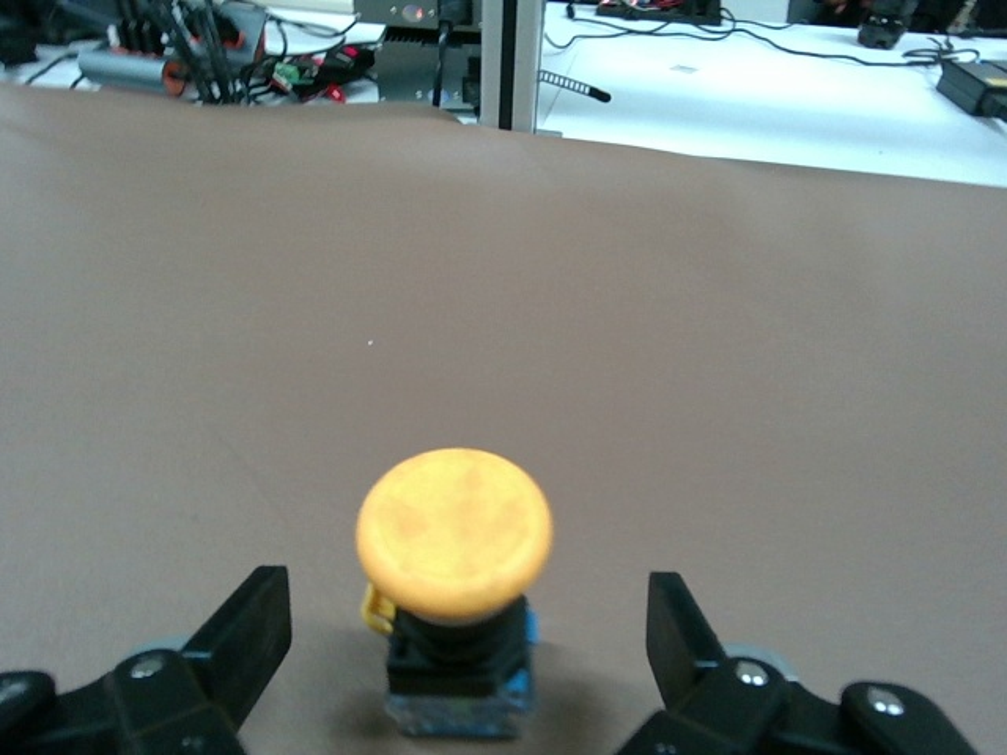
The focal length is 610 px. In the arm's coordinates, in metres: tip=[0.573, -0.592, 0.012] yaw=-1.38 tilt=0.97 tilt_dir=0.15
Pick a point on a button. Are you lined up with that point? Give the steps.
Button: pixel (455, 530)
Going straight down, the gripper lands at: (470, 614)
Offset right in the picture ≈ -0.003 m
Offset up in the picture ≈ -0.019 m, ignoring height (the point only appears above the landing spot because of the viewpoint)
Picture right, in the arm's axes = (cos(yaw), sin(yaw)) = (cos(-1.38), sin(-1.38)) = (0.190, -0.982)
Picture up, in the arm's axes = (-sin(yaw), cos(yaw)) = (0.982, 0.190)
Move = offset right × picture right + offset up × picture up = -0.003 × (0.190, -0.982) + (-0.019) × (0.982, 0.190) = (-0.019, -0.001) m
Target = tip + move = (0.573, -0.592) + (-0.019, -0.001) = (0.554, -0.593) m
Length of the move = √((-0.019)² + (-0.001)²) = 0.019 m
Lined up (within 0.02 m)? 0.019 < 0.02, so yes
